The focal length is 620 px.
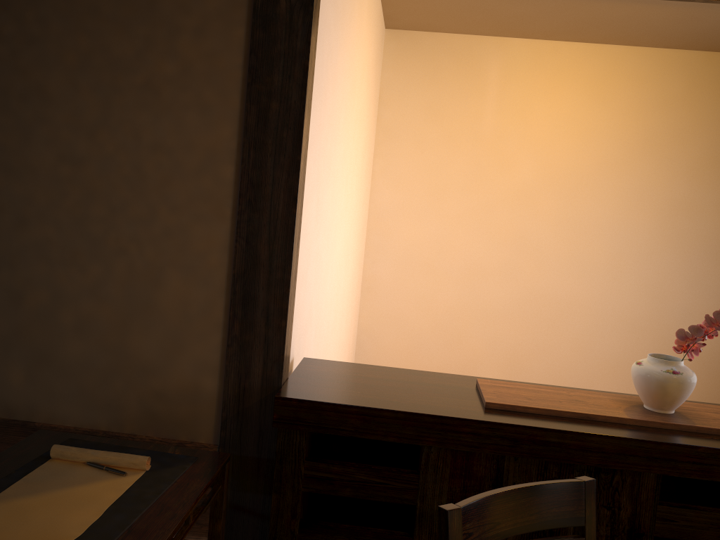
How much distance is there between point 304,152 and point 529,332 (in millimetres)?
3945

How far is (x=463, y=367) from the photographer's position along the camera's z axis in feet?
17.8

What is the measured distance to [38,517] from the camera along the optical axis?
1408mm

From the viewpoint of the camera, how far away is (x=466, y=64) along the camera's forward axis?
5.26 meters

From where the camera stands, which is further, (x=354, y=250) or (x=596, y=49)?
(x=596, y=49)

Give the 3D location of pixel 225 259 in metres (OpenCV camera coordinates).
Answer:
(-0.42, 0.02, 1.93)

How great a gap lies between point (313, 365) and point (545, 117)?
12.5 ft

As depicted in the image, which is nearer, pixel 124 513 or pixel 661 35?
pixel 124 513

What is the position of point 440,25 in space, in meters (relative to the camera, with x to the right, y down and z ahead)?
(0.65, -1.84, 5.07)

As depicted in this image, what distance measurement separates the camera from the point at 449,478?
5.96 feet

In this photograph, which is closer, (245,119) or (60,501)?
(60,501)

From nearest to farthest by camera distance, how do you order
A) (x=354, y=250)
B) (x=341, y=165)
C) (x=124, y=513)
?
(x=124, y=513) → (x=341, y=165) → (x=354, y=250)

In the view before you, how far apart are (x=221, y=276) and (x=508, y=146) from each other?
3.87m

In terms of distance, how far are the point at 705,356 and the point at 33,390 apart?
515 centimetres

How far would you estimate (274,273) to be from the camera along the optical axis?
75.0 inches

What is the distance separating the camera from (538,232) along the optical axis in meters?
5.31

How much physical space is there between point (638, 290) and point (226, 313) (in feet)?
14.2

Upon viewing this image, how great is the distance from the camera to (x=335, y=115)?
279cm

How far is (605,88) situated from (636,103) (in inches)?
11.4

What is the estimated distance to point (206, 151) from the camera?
1.91 meters

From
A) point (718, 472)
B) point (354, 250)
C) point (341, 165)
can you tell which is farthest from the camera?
point (354, 250)

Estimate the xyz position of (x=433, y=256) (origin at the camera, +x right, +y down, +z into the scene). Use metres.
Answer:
(0.64, 0.04, 5.40)

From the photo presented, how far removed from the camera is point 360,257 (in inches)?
198
